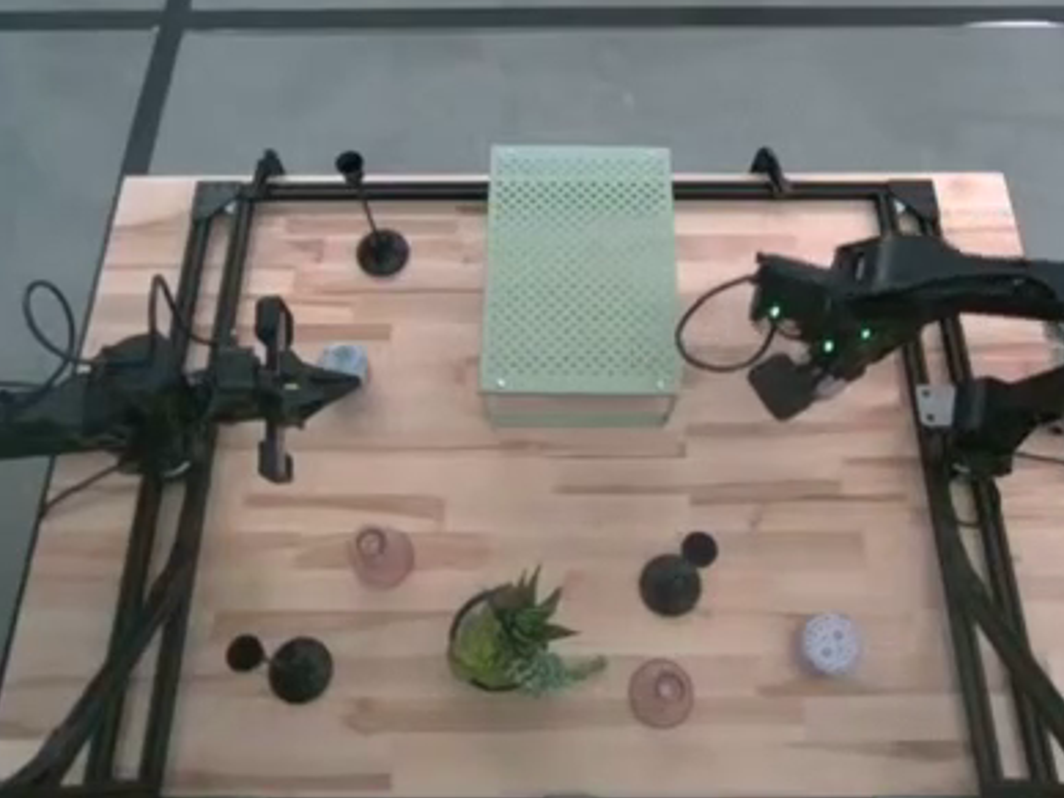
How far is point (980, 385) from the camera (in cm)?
90.3
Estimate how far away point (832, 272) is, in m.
0.794
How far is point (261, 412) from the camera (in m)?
0.868
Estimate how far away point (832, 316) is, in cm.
76.8
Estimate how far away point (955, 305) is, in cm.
72.8
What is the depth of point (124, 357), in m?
0.796
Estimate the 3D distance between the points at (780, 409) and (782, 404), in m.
0.007
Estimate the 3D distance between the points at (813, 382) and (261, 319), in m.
0.564
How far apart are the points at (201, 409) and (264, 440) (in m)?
0.076
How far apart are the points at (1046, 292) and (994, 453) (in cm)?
28.7
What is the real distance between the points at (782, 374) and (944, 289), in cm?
20.8
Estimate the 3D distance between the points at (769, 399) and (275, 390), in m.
0.499
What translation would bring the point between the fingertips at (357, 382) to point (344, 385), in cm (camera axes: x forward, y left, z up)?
-0.9, 1.2, -0.2
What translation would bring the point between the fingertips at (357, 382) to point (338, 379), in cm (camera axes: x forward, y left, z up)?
-0.8, 1.8, 0.3
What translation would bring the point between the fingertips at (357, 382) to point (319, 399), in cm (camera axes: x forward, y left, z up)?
-1.9, 3.4, -1.5
